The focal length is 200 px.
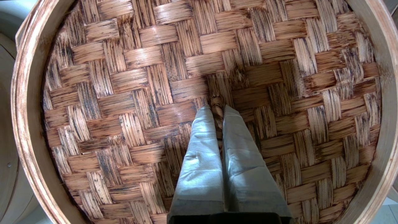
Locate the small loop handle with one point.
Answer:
(216, 104)

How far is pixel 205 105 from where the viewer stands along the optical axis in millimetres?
147

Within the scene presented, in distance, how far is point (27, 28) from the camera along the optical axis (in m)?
0.133

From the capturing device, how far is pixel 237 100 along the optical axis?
0.487 ft
